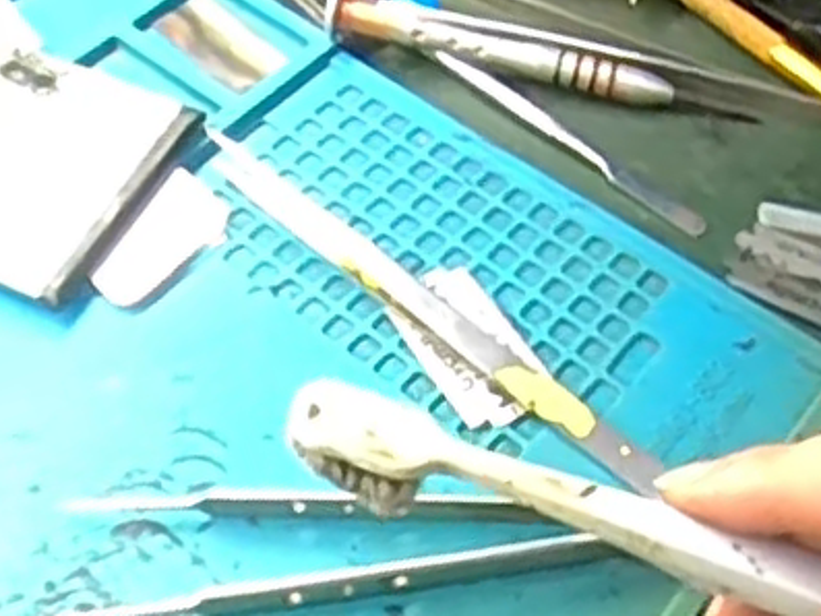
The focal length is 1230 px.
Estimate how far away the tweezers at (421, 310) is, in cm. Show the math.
Edges: (219, 155), (655, 486)
Actual size across the view ≈ 12.5 cm
Apparent size = sqrt((655 - 219)^2 + (486 - 155)^2) = 547 px
Distance from the camera = focal length * actual size / apparent size = 1230 * 12.5 / 547 = 28.1 cm
